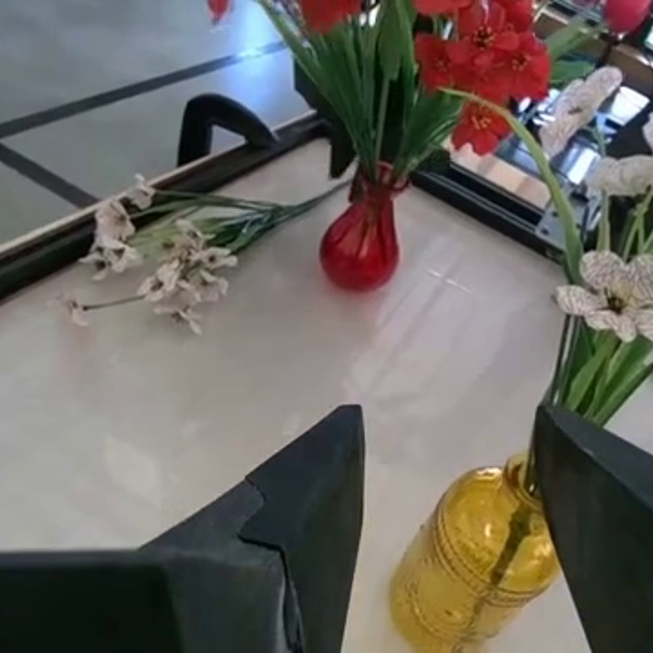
How much does the wrist need to advance for the fingertips to be even with the yellow vase @ x=492, y=543?
About 12.0 centimetres along the axis.
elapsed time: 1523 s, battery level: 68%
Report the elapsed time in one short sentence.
The elapsed time is 1523 s.
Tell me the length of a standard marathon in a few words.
About 42.2 kilometres
How should I move — left/right, up/down — so the gripper aims at the yellow vase @ x=492, y=543?
3.3 centimetres right and 12.4 centimetres down.
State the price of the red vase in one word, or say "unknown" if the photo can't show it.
Unknown
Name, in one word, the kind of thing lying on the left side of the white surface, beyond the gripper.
Flowers
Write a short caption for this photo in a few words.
Robot gripper near flowers and vases
